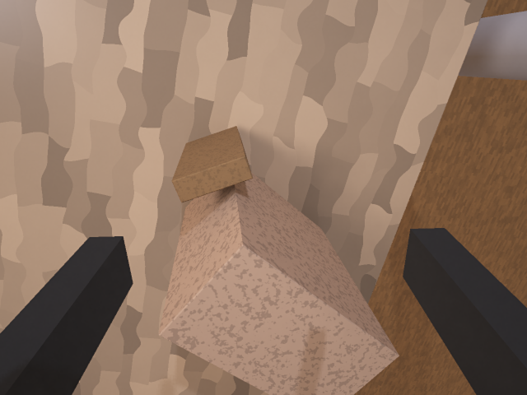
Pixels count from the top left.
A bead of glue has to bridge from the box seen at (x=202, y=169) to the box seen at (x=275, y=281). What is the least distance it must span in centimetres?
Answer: About 1.1 centimeters
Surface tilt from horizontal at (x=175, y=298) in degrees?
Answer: About 90°
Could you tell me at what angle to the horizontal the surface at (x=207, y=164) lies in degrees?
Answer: About 89°
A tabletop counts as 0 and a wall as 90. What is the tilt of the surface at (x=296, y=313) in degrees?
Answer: About 0°
